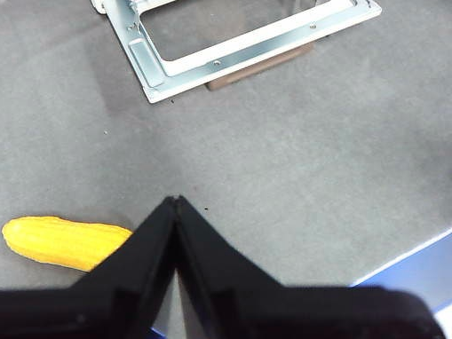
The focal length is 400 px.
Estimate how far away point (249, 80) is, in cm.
48.4
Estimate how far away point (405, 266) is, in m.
0.381
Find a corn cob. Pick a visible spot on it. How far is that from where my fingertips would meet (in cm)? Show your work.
Where the fingertips would meet: at (177, 225), depth ≈ 12.3 cm
Corn cob: at (66, 240), depth ≈ 36.6 cm
Ahead = object depth - fingertip depth = 36.6 - 12.3 = 24.3 cm
Right of the fingertips ≈ -9.9 cm
Down from the fingertips ≈ 7.2 cm
Straight-line distance = √(ahead² + right² + down²) = √(24.3² + (-9.9)² + 7.2²) = 27.2 cm
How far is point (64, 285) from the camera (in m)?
0.388
